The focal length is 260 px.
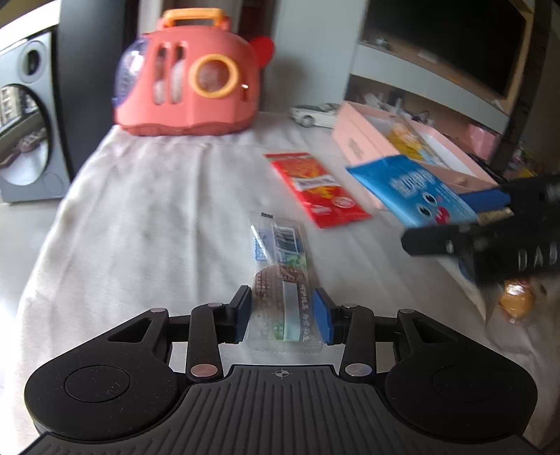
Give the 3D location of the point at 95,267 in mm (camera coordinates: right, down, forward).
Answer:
(-137, 27, 156)

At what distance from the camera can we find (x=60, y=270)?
145mm

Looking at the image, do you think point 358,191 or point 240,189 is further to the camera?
point 358,191

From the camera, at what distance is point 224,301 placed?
16.2cm

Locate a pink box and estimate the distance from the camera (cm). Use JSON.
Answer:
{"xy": [364, 147], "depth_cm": 30.6}

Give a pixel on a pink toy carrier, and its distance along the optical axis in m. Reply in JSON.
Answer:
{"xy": [189, 77], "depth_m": 0.263}

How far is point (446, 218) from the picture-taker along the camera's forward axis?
0.146 m

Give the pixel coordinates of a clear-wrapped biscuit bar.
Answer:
(280, 277)

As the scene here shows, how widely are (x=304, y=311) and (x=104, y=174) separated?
0.255m

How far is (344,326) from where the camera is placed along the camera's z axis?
0.326 ft

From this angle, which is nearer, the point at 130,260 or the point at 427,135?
the point at 130,260

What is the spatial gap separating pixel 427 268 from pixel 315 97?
1.384m

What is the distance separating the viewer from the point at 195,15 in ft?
0.799

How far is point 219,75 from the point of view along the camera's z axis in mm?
276

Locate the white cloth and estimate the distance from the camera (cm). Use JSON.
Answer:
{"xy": [147, 210], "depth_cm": 21.0}

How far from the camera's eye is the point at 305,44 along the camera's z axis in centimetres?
112.2

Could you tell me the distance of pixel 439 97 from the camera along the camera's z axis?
1410 mm

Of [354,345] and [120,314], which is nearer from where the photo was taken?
[354,345]

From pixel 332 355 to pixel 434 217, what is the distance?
0.106 m

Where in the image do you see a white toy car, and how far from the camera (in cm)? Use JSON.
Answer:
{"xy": [315, 114], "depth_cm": 42.1}

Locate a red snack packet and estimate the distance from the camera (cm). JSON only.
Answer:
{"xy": [315, 189], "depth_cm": 26.5}

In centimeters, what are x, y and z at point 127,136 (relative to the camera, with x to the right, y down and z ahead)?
(-21.5, -13.3, 30.4)

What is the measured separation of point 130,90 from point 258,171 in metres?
0.205
